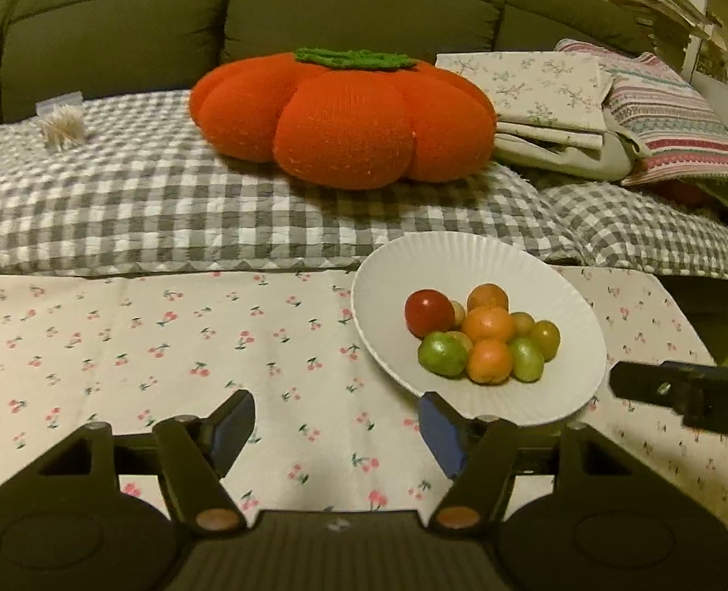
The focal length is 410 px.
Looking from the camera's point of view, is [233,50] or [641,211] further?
[233,50]

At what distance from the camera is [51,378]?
0.245 metres

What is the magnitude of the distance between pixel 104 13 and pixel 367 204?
2.546 feet

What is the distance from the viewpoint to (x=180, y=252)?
344mm

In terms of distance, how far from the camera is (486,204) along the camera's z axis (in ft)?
1.426

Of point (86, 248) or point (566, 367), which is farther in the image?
point (86, 248)

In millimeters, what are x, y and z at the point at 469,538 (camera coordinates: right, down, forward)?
(18, 39, 57)

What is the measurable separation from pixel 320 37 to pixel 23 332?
0.740 meters

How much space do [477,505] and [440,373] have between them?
21.2 centimetres

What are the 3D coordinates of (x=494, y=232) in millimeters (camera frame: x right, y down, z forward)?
(137, -66, 413)

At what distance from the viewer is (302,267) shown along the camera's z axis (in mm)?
366

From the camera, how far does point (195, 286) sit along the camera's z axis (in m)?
0.343

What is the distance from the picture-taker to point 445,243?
0.381 m

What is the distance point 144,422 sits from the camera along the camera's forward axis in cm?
23.9

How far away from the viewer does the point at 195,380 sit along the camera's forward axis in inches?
10.66

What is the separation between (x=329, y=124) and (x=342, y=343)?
185 millimetres

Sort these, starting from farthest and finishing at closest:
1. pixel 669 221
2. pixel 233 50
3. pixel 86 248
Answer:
pixel 233 50 > pixel 669 221 > pixel 86 248

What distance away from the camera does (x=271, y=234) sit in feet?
1.190

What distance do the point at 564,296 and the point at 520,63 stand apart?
489mm

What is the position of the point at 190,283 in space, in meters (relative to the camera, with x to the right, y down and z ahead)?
(-0.155, -0.011, 0.344)

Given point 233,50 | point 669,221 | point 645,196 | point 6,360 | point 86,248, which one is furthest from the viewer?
point 233,50

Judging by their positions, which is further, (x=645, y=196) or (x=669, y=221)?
(x=645, y=196)

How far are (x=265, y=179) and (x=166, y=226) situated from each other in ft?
0.353
